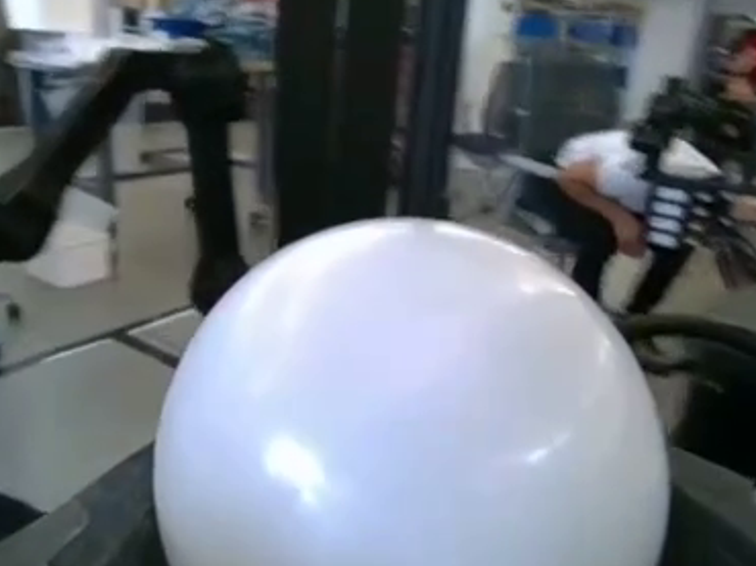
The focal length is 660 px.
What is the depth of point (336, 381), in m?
0.069
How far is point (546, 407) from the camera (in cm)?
6.9
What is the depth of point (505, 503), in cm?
6.6
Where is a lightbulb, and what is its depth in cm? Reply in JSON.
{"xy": [411, 452], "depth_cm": 6.6}
